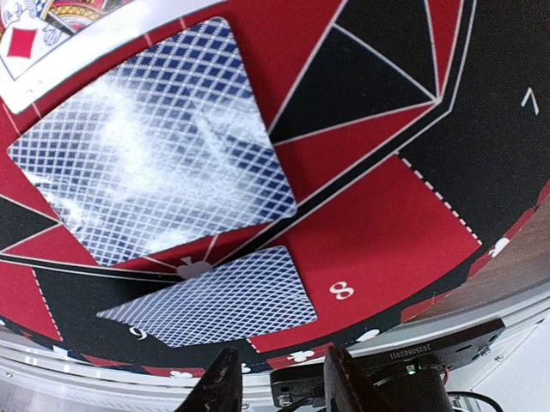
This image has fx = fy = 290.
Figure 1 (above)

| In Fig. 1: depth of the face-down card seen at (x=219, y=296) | 11.6 cm |
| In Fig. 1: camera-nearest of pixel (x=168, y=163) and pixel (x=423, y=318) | pixel (x=168, y=163) |
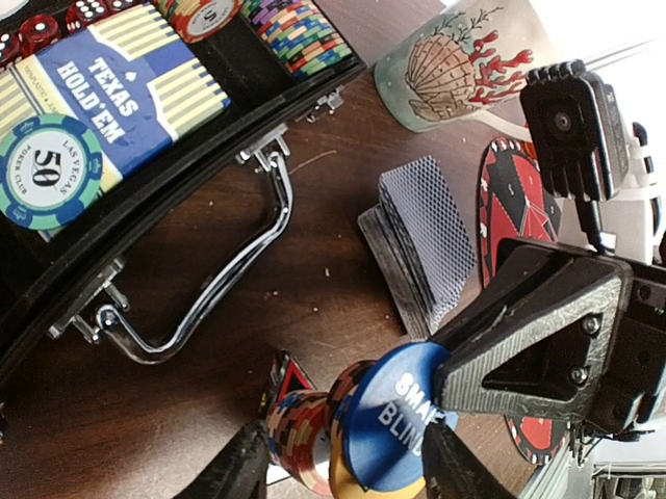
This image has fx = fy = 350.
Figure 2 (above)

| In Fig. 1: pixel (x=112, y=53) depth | 6.3 cm |
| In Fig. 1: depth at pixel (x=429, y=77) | 7.5 cm |
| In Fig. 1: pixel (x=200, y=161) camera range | 8.3 cm |
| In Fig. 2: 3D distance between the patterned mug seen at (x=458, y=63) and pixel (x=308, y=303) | 18.3 cm |
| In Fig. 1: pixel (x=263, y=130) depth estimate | 7.7 cm |
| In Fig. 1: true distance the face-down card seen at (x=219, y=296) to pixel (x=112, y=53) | 9.7 cm |
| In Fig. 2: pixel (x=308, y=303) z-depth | 17.5 cm |
